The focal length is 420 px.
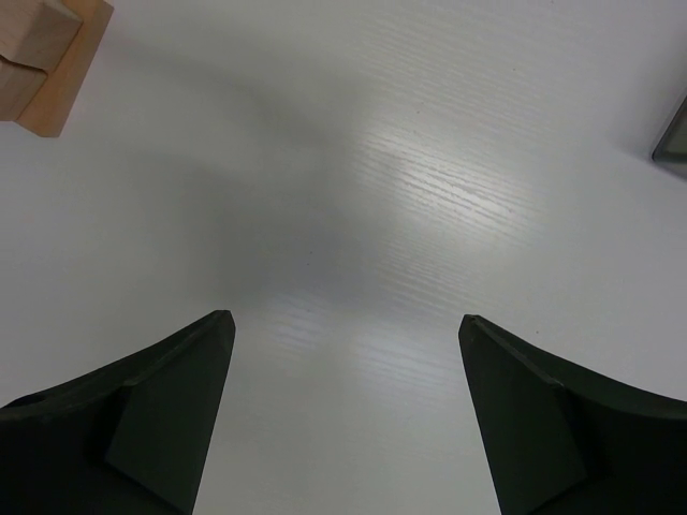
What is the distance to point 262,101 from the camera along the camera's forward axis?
225 millimetres

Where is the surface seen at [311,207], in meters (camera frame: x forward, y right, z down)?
(0.241, -0.022, -0.031)

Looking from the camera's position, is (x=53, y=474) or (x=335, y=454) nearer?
(x=53, y=474)

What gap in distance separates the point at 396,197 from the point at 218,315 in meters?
0.135

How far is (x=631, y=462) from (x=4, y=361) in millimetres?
327

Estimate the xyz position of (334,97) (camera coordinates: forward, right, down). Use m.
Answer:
(0.225, -0.009, -0.089)

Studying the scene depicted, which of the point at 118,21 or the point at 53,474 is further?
the point at 118,21

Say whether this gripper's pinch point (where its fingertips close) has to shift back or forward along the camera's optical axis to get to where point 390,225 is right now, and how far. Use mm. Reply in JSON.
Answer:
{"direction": "forward", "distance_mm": 96}

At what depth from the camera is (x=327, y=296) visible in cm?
25.5

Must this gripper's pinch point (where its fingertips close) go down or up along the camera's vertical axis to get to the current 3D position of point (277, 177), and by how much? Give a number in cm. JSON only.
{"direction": "up", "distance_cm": 6.9}

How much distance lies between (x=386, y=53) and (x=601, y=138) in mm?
129

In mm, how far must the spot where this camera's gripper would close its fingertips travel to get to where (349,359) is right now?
125

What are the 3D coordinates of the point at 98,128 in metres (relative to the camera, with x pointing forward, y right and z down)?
(0.226, -0.137, -0.073)

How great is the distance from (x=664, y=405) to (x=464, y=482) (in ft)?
0.862

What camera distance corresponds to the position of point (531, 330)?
0.266 meters

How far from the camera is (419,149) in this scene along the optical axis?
234mm

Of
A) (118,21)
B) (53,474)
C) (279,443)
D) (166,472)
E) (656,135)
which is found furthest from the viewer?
(279,443)

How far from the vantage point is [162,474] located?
0.310ft

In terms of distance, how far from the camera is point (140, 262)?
0.246 meters

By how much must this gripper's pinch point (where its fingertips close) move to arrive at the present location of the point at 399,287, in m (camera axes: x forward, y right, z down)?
(0.106, 0.032, -0.007)

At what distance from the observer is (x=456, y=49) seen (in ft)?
0.723

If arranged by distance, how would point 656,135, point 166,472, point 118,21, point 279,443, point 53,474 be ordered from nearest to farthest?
point 53,474
point 166,472
point 118,21
point 656,135
point 279,443

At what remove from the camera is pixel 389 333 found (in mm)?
263

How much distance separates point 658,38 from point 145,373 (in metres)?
0.284

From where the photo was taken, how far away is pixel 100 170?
23.2 cm

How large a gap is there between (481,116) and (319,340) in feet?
0.528

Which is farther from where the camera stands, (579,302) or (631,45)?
(579,302)
